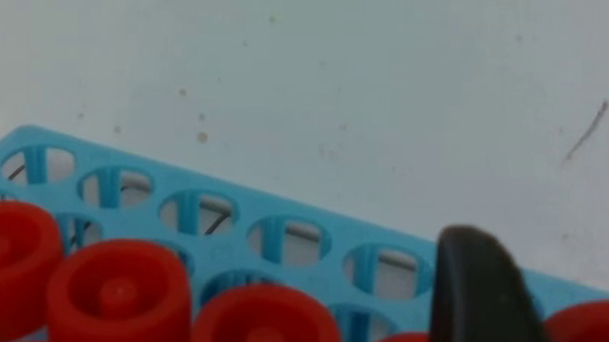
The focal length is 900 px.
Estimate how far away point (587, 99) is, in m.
0.278
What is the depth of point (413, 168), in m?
0.312
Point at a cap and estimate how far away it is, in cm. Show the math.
Position in the image: (117, 296)
Edges: (48, 317), (189, 317)
Apparent span = 189 - 48 = 141 px
Physical span: about 2.6 cm
Distance = focal length * physical span / apparent span = 900 * 2.6 / 141 = 16.6 cm
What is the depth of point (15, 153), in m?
0.327
